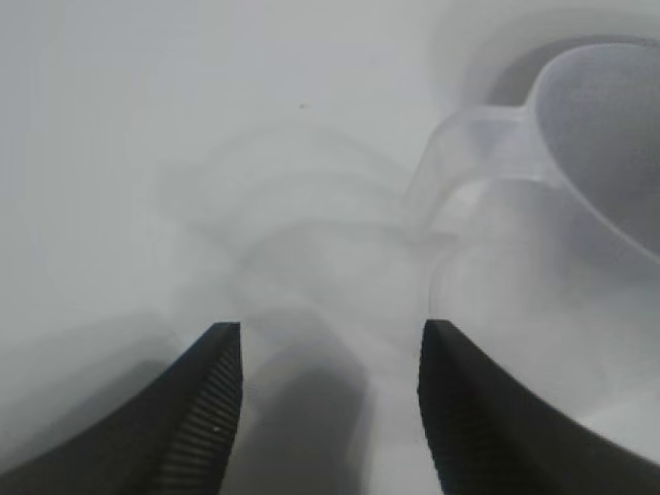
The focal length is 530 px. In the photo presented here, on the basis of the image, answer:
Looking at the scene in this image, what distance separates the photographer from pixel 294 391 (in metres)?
0.145

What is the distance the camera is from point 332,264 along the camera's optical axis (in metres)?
0.170

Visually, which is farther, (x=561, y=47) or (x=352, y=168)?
(x=561, y=47)

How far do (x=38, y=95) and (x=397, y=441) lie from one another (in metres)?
0.170

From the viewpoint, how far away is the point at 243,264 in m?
0.165

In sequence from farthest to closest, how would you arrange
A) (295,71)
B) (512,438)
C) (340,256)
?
(295,71)
(340,256)
(512,438)

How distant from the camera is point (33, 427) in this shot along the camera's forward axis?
0.130 metres

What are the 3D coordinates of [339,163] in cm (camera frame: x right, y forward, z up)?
(0.1, 19.6, 2.6)

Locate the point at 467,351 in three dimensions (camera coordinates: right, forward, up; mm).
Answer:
(25, 102, -22)

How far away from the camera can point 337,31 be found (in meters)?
0.246

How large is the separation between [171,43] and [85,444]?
0.613 feet

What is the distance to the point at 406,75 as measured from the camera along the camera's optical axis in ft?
0.768

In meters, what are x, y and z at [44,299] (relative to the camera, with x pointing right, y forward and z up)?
(-0.081, 0.149, -0.018)

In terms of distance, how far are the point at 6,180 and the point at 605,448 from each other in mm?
177

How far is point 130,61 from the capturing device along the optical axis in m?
0.212

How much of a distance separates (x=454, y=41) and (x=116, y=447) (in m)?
0.237

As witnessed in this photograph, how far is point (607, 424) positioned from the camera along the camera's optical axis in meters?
0.162

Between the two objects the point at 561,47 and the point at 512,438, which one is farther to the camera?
the point at 561,47

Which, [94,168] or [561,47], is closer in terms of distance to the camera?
[94,168]

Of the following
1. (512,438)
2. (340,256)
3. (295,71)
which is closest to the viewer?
(512,438)

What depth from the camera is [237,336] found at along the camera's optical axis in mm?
116

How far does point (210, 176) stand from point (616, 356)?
0.144m

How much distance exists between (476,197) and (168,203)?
108 millimetres
